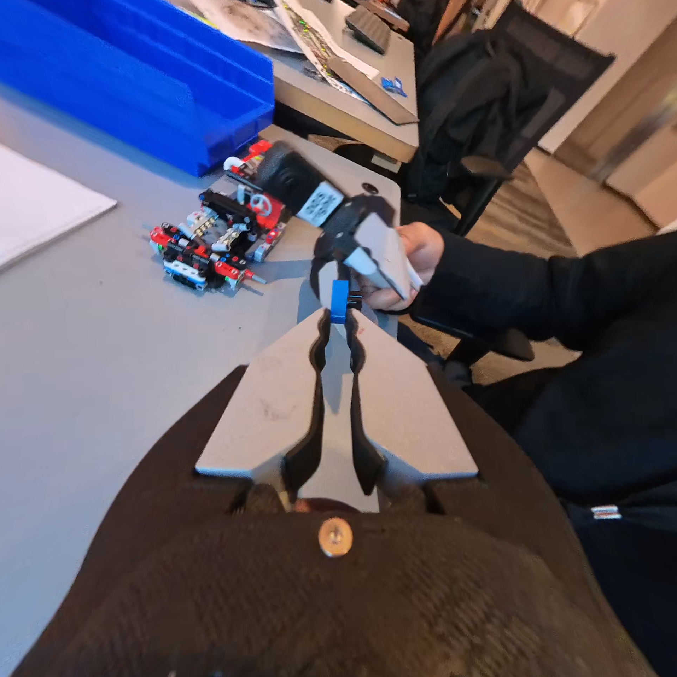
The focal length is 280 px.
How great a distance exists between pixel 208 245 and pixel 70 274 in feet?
0.375

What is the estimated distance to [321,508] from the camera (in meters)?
0.215

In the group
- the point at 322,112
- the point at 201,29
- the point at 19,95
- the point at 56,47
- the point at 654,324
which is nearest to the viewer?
the point at 654,324

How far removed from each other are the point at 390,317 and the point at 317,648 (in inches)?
13.24

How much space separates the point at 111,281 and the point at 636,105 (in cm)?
660.5

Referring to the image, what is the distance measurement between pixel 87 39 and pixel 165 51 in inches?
8.32

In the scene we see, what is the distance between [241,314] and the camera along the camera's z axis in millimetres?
285

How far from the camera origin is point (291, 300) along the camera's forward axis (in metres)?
0.318

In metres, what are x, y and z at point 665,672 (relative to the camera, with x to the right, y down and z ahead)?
(0.172, 0.177, 0.150)

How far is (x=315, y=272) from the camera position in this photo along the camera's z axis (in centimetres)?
27.7

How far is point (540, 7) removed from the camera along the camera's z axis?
14.440 ft

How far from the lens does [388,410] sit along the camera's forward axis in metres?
0.079

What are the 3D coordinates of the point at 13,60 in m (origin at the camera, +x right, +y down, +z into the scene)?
(-0.362, -0.309, 0.317)

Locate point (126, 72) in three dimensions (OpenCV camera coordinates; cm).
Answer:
(-21.8, -27.3, 29.3)

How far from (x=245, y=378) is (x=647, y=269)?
0.423 meters

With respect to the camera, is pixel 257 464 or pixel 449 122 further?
pixel 449 122

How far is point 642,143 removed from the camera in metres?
4.197

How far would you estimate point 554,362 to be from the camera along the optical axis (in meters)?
1.541

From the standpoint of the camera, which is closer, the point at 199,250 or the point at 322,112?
the point at 199,250

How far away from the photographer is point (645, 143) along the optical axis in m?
4.186

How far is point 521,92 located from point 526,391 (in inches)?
43.76

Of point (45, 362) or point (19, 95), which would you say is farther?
point (19, 95)

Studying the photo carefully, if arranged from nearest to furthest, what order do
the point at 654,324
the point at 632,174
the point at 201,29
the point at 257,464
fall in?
the point at 257,464
the point at 654,324
the point at 201,29
the point at 632,174
